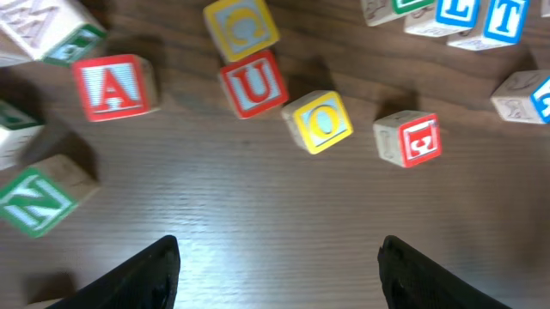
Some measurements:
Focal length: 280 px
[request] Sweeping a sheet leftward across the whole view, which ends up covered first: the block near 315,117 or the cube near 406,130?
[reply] The cube
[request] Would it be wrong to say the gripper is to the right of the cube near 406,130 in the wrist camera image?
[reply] Yes
